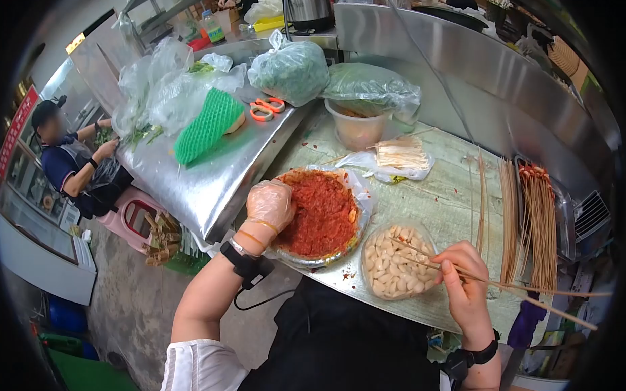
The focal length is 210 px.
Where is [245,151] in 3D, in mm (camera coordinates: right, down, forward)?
(-152, -98, 442)

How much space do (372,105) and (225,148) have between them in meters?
0.347

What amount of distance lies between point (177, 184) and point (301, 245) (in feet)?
1.088

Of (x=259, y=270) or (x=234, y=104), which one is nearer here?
(x=259, y=270)

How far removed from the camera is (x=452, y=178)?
0.462 m

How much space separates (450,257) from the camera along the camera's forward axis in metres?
0.212

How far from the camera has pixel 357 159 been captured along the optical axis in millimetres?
514

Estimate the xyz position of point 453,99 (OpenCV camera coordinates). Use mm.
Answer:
(401, -276, 445)

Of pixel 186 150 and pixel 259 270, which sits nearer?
pixel 259 270

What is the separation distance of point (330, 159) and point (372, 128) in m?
0.140

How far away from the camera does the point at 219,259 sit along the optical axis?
0.297 m

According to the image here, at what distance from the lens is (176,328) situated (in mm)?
219

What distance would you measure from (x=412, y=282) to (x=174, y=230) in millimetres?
1008

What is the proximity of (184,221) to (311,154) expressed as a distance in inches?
14.36

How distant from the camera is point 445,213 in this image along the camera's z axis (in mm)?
423

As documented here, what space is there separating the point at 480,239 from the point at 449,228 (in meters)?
0.099

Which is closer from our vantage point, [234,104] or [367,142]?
[234,104]

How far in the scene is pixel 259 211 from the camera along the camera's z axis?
0.344 metres

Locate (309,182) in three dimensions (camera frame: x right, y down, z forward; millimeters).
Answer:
(-8, -28, 462)

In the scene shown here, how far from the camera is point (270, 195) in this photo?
1.188ft

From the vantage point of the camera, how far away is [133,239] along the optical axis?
90.9cm
